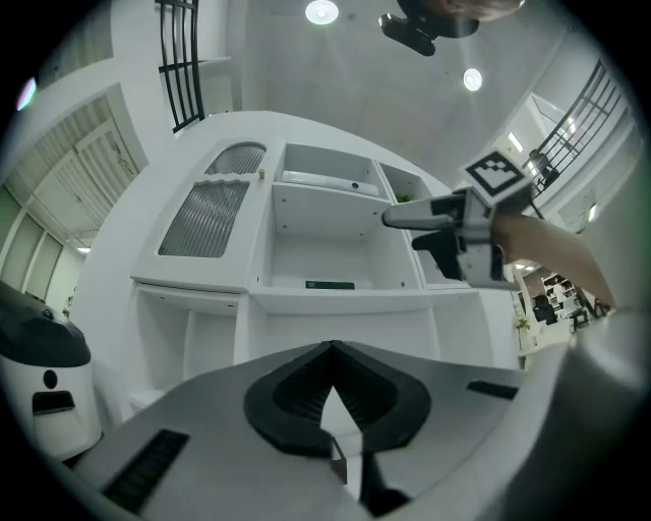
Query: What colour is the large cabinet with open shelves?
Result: The cabinet is white.
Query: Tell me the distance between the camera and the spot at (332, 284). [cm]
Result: 46.7 cm
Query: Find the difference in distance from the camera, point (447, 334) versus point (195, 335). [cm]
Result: 14.8 cm
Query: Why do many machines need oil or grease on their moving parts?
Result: Oil or grease reduces friction and wear between parts that rub together.
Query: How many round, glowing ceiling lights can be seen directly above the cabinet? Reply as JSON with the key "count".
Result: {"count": 2}
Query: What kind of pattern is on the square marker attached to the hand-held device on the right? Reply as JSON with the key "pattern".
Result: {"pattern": "black and white blocky squares"}
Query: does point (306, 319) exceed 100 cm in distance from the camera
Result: Nope
